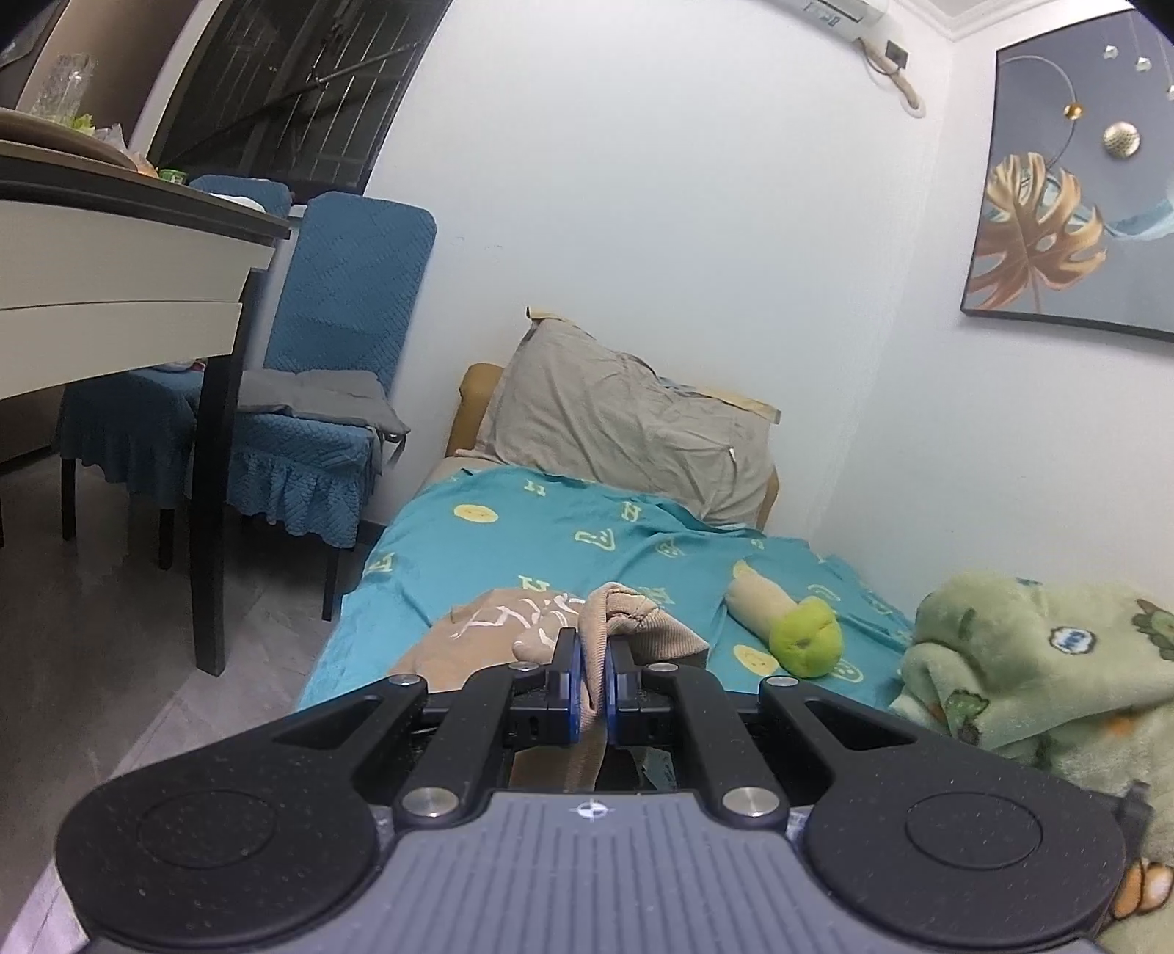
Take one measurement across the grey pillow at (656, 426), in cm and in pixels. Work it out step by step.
Physical span ≈ 70.0 cm
Edges: (500, 381), (771, 460)
Span in the image = √((771 - 500)² + (460 - 381)²) = 282 px
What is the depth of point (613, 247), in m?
1.308
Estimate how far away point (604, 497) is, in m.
1.131
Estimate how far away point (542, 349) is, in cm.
123.1
